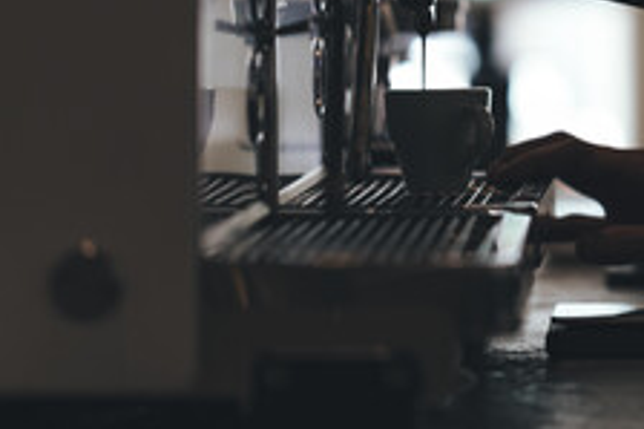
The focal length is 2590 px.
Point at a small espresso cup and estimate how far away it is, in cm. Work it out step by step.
Pixel: (438, 136)
Edges: (438, 90), (438, 191)
Size in the image = 191 - 90 = 101 px
Actual size ≈ 6.0 cm
Distance from the camera = focal length * actual size / size in the image = 2590 * 6.0 / 101 = 153.9 cm
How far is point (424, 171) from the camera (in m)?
1.516
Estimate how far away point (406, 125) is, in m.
1.530
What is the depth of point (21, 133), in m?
1.174
